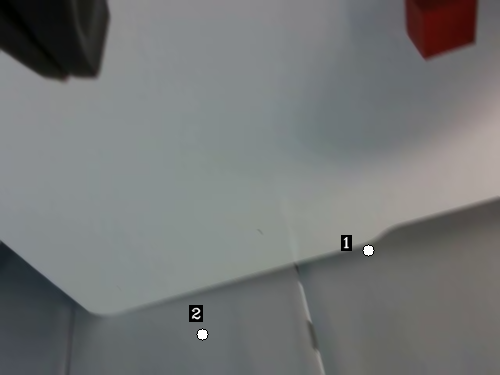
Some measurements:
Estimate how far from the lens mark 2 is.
Around 30.2 inches.
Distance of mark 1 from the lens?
Around 31.4 inches.
